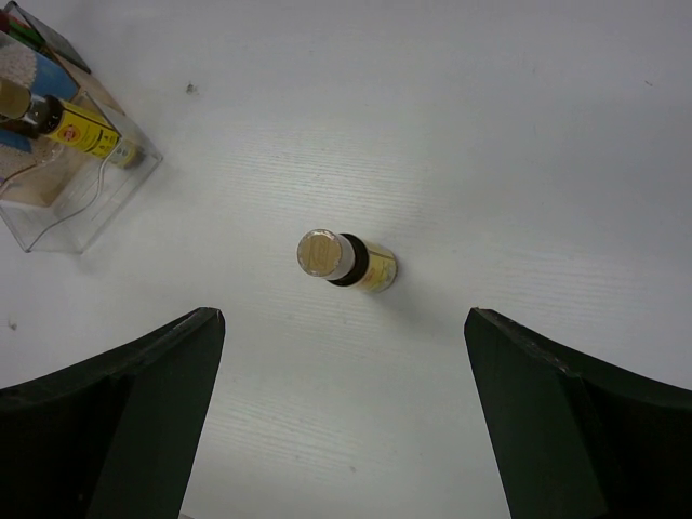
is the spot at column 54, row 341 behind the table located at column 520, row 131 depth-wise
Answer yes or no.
Yes.
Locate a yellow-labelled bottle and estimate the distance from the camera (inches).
column 347, row 263, 9.9 inches
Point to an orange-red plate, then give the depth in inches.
I don't see any orange-red plate in this image.
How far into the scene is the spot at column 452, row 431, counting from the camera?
That's 13.9 inches.
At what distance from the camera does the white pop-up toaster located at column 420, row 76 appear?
I don't see any white pop-up toaster in this image.
